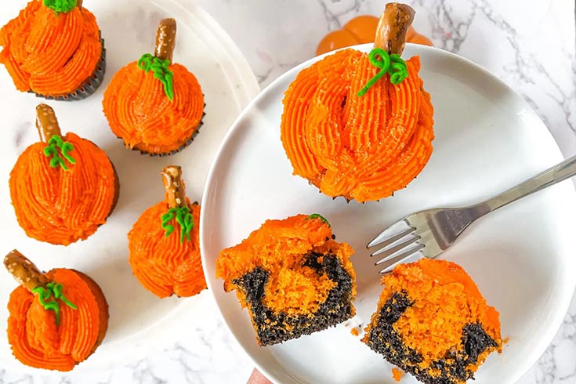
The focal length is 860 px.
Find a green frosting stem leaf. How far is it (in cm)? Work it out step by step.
Location: (385, 67)
Opposite edges: (356, 93), (400, 58)
Size in pixels = √((400 − 356)² + (93 − 58)²) = 56 px
True size ≈ 2.6 cm
Depth = focal length × true size ÷ size in pixels = 860 × 2.6 ÷ 56 = 39.9 cm
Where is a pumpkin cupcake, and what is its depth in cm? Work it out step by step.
Location: (61, 184)
Opposite edges: (50, 107), (70, 242)
Size in pixels = √((70 − 50)² + (242 − 107)²) = 136 px
True size ≈ 7.4 cm
Depth = focal length × true size ÷ size in pixels = 860 × 7.4 ÷ 136 = 46.8 cm
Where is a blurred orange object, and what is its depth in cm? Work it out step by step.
Location: (361, 34)
Opposite edges: (320, 41), (429, 38)
Size in pixels = √((429 − 320)² + (41 − 38)²) = 109 px
True size ≈ 6.8 cm
Depth = focal length × true size ÷ size in pixels = 860 × 6.8 ÷ 109 = 53.7 cm
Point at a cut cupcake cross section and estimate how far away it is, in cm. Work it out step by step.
Location: (290, 278)
Opposite edges: (216, 264), (354, 289)
Size in pixels = √((354 − 216)² + (289 − 264)²) = 140 px
True size ≈ 6.9 cm
Depth = focal length × true size ÷ size in pixels = 860 × 6.9 ÷ 140 = 42.4 cm
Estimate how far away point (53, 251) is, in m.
0.503
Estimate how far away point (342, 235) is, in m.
0.453
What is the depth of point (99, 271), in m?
0.506
